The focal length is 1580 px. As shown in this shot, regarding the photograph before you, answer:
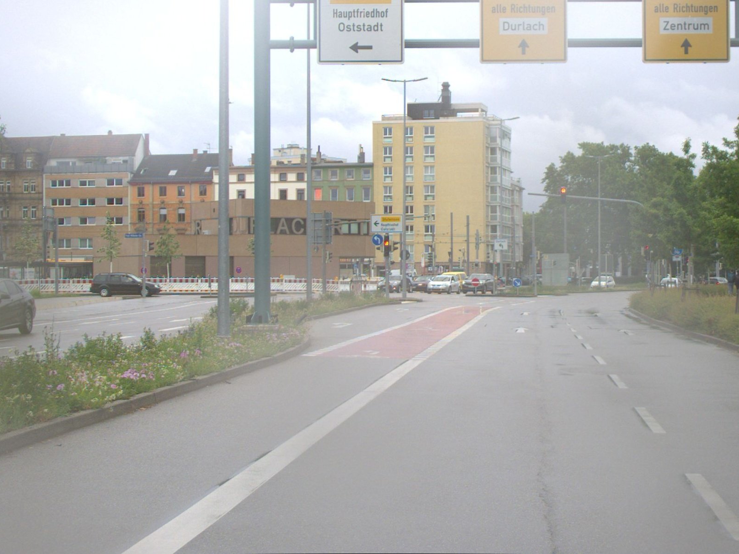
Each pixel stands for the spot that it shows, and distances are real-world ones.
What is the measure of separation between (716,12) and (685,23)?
648mm

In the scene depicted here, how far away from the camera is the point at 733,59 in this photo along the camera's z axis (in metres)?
31.6

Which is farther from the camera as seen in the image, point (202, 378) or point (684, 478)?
point (202, 378)

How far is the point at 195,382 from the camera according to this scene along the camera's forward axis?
59.0 ft

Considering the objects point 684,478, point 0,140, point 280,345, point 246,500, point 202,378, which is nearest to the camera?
point 246,500

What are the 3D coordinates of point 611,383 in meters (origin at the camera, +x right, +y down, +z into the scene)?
(3.31, 1.44, 21.61)

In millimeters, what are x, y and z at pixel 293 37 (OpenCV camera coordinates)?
(-1538, -4793, 31882)

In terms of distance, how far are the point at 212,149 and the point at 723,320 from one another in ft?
49.8

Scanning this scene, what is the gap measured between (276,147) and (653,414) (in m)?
16.5

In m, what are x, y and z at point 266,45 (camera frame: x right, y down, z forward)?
(-2.08, -4.63, 31.94)

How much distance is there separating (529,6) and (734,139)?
908 cm

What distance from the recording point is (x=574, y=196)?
79412mm

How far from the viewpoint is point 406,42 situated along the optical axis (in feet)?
104

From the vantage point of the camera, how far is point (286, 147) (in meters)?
32.2

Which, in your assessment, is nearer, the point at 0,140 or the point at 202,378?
the point at 202,378

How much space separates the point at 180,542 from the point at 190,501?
1.46 metres

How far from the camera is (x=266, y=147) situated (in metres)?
32.0

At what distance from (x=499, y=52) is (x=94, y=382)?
17978 millimetres

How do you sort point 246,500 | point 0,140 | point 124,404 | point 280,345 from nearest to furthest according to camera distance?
point 246,500, point 124,404, point 280,345, point 0,140

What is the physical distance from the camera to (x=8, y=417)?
1226 centimetres

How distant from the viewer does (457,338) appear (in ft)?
116

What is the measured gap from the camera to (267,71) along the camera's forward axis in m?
31.9

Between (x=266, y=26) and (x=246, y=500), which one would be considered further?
(x=266, y=26)
